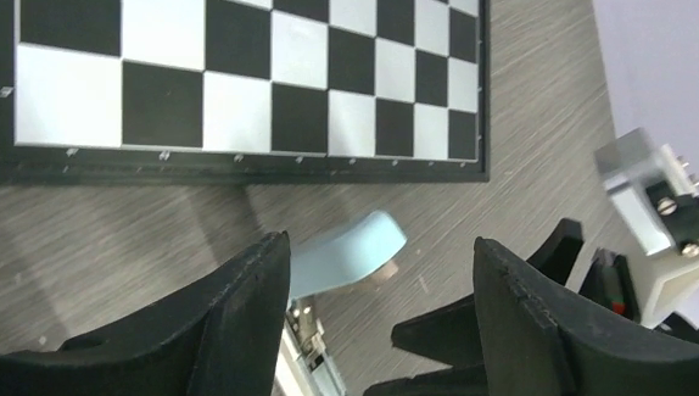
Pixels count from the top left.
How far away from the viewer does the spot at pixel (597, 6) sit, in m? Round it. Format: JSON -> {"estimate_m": 0.57}
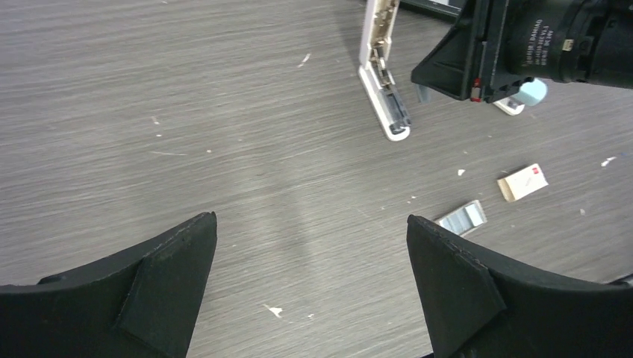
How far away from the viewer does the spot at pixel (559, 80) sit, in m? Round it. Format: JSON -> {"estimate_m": 0.23}
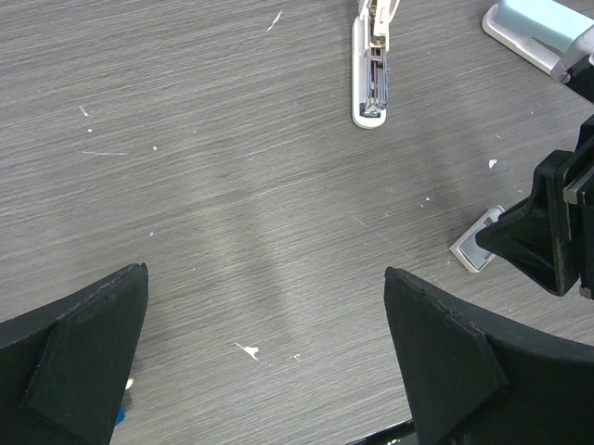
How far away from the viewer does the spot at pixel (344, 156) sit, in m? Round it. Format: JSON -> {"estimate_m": 0.36}
